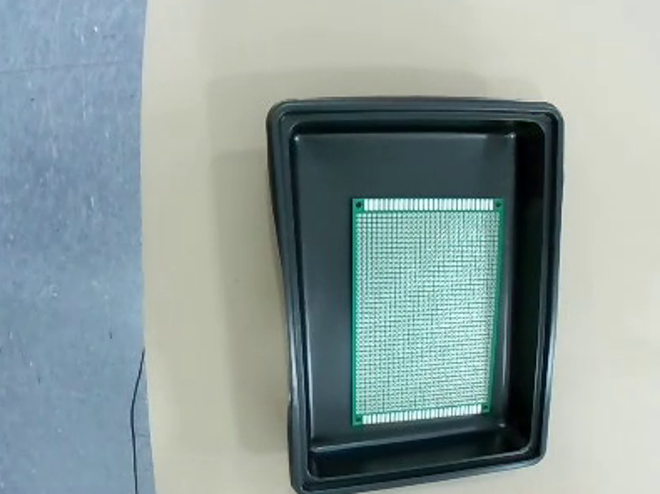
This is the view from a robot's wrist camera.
- How long is the green BCB @ (425, 309), measured along its longest visible side, in cm? Reply in plain English.
- close to 11.9 centimeters
